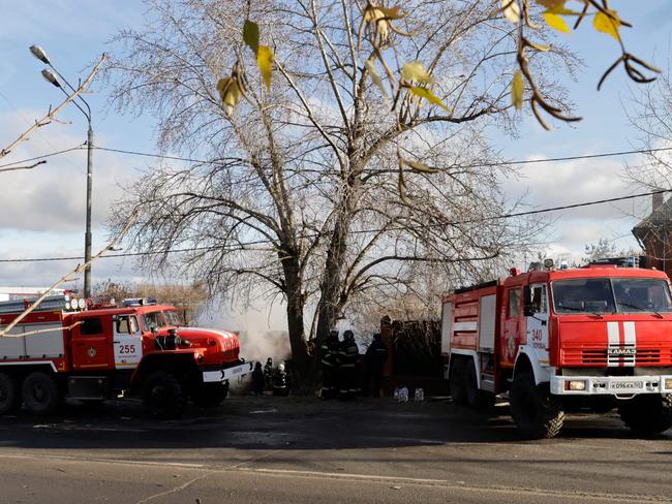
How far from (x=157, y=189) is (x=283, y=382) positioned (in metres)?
6.13

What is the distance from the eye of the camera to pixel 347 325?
18.4 metres

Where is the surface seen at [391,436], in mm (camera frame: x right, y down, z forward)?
(822, 2744, 11195)

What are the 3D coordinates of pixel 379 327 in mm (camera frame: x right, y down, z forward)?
(1090, 1886, 18688)

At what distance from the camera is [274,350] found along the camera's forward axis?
95.1ft

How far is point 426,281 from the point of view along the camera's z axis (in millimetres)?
16781

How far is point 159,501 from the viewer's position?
24.8ft

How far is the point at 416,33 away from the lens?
2.26 metres

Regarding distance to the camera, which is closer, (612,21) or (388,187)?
(612,21)

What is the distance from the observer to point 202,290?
17.7m

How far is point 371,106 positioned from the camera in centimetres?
1630

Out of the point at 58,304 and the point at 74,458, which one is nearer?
the point at 74,458

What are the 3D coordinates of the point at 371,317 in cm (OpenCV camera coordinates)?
(84, 154, 1766)

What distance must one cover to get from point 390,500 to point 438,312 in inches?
415

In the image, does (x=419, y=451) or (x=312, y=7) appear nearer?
(x=419, y=451)

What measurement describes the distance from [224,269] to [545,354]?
8796 millimetres

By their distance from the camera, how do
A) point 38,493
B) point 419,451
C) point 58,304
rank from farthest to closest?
point 58,304
point 419,451
point 38,493

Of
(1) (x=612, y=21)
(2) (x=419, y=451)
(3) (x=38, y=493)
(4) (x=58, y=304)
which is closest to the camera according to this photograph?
(1) (x=612, y=21)

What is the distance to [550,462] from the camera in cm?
897

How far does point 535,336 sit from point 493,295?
212 centimetres

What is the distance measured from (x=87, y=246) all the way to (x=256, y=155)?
7064mm

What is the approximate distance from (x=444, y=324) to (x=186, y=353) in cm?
554

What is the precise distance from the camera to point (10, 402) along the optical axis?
15719 mm
